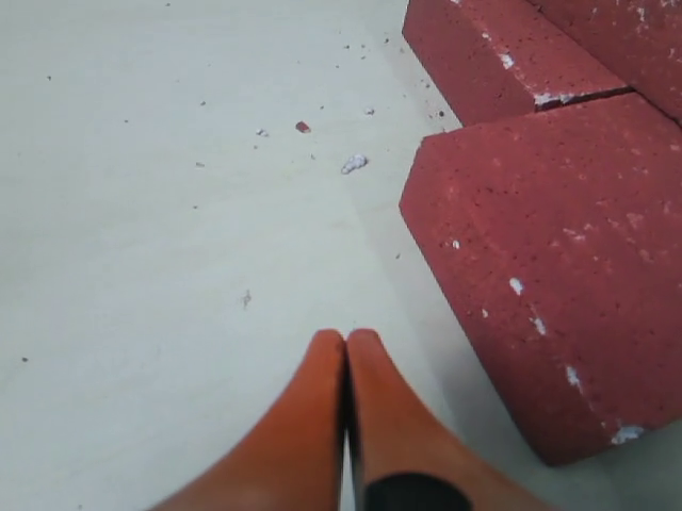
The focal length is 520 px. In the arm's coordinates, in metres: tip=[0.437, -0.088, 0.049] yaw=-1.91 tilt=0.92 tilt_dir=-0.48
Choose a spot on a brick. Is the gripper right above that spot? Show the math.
Brick: pixel (544, 217)
Going straight down, the gripper lands at: (306, 433)
Error right in the picture ~ 0.076 m
Error up in the picture ~ 0.065 m
Picture right, in the arm's axes = (cos(yaw), sin(yaw)) = (cos(-1.91), sin(-1.91)) = (-0.333, -0.943)
Picture up, in the arm's axes = (-sin(yaw), cos(yaw)) = (0.943, -0.333)
Move = error right * picture right + error up * picture up = 0.076 * (-0.333, -0.943) + 0.065 * (0.943, -0.333) = (0.036, -0.093) m
Target = tip + move = (0.437, -0.088) + (0.036, -0.093) = (0.473, -0.181) m
Length of the move = sqrt(0.036**2 + (-0.093)**2) = 0.100 m
Lined up (within 0.02 m)? 0.100 >= 0.02, so no
